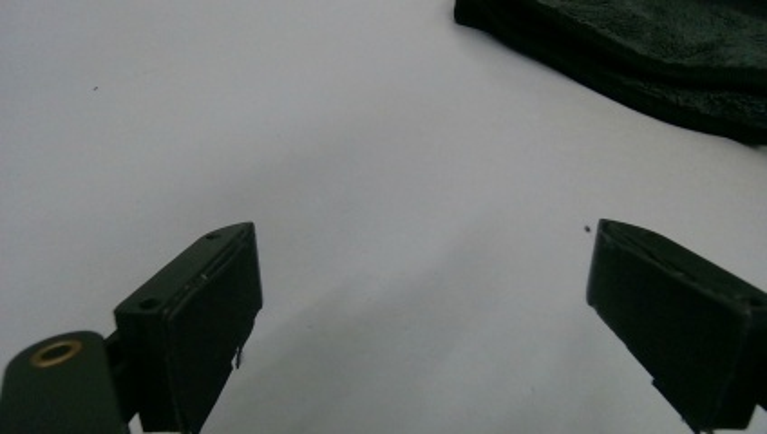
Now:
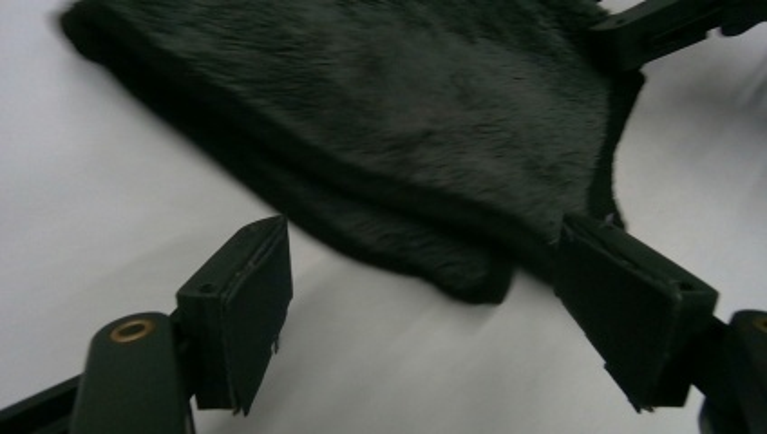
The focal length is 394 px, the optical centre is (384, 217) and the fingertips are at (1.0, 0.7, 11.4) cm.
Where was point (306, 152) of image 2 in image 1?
[637, 58]
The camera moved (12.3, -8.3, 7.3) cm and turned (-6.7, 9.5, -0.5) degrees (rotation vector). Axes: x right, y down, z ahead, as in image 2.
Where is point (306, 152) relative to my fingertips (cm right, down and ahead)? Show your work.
In image 1: (637, 58)
Lens distortion: small
With the camera's turn undone = (637, 58) rotated by (6.7, -9.5, 0.5) degrees = (565, 20)
Parallax in x = 565 - 306 = 259 px
Pixels from centre = 565 - 384 = 181 px
Depth = (focal length * move right - pixels from centre * move ahead) / parallax = (394 * 12.3 - 181 * 7.3) / 259 = (4846.2 - 1321.3) / 259 = 3524.9 / 259 = 13.6 cm
Right of the camera = (x - centre x) * depth / focal length = (306 - 384) * 13.6 / 394 = -2.7 cm
Down from the camera = (y - centre y) * depth / focal length = (152 - 217) * 13.6 / 394 = -2.2 cm
From the fingertips = (right, down, depth) - fingertips = (-2.7, -2.2, 13.6) - (1.0, 0.7, 11.4) = (-3.7, -2.9, 2.2) cm
If I closed now, would that point be between the fingertips? no
